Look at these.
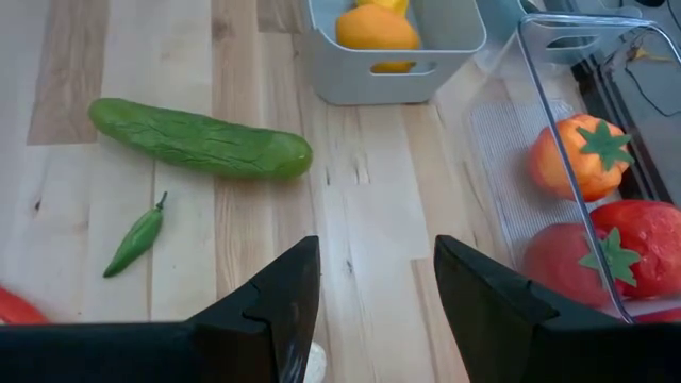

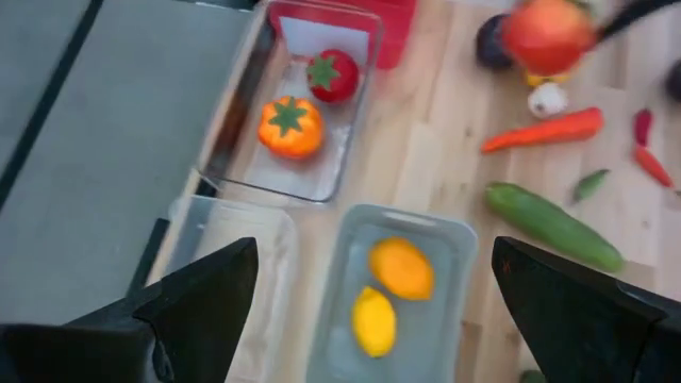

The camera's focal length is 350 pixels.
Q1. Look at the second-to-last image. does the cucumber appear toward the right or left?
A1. Left

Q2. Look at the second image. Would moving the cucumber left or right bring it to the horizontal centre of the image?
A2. Left

